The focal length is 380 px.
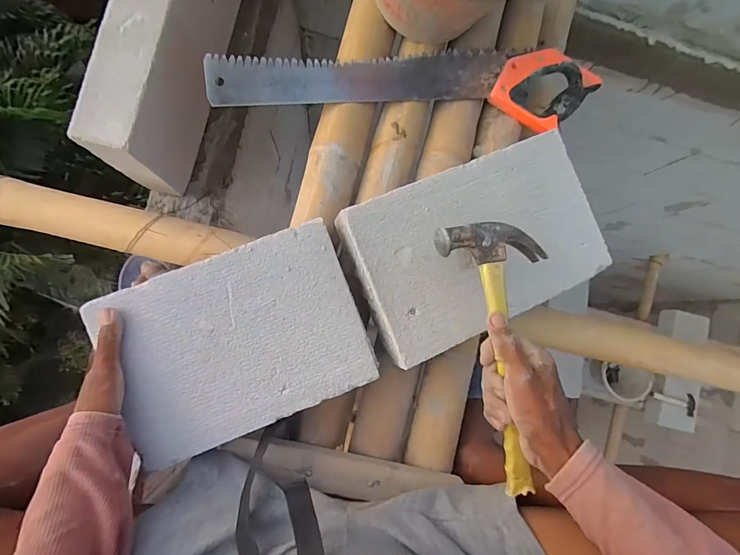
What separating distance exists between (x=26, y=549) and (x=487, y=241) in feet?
1.567

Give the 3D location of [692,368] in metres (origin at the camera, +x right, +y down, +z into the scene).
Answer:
(0.516, 0.147, 0.619)

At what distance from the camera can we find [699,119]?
103.3cm

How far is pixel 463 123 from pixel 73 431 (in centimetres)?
59.2

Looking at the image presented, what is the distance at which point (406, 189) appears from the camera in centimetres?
45.5

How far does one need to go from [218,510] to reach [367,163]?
46.4cm

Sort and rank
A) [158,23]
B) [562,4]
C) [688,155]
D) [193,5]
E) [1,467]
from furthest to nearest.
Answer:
1. [688,155]
2. [562,4]
3. [193,5]
4. [158,23]
5. [1,467]

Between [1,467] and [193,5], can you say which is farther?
[193,5]

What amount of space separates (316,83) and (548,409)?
0.478m

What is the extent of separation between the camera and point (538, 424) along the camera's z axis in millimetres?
339

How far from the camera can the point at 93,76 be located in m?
0.462

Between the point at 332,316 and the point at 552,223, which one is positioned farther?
the point at 552,223

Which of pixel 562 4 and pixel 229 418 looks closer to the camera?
pixel 229 418

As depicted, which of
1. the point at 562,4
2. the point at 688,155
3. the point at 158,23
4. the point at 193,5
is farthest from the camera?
the point at 688,155

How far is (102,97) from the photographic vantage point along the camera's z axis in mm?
462

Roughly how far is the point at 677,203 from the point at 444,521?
1714 mm

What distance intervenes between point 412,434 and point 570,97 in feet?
1.783

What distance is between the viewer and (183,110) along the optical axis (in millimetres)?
588

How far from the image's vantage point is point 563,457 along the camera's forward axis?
331mm

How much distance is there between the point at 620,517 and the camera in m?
0.299

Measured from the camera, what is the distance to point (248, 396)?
16.51 inches

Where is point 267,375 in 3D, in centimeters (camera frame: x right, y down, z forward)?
(-11.5, 11.0, 42.3)

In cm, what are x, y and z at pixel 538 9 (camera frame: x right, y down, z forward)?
(26.5, -42.1, 60.7)
